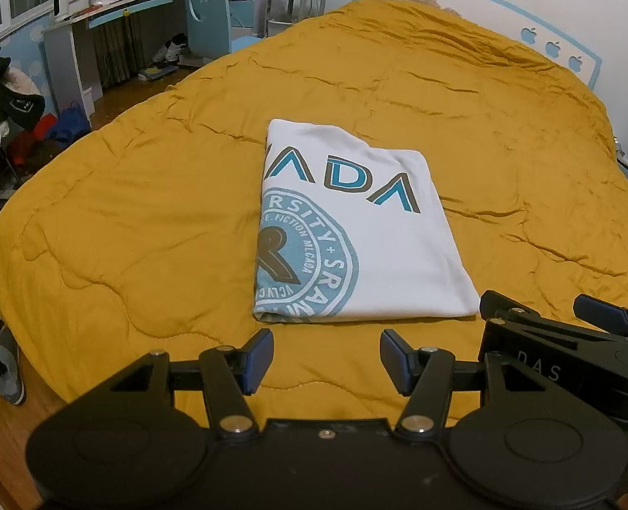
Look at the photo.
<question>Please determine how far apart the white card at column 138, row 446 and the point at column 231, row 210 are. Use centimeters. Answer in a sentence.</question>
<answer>I can't see the white card here.</answer>
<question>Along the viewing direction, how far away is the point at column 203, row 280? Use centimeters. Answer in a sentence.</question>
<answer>The depth at the point at column 203, row 280 is 31.8 cm.</answer>
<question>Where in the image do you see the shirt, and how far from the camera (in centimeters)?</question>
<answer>column 361, row 238, 36.3 cm</answer>
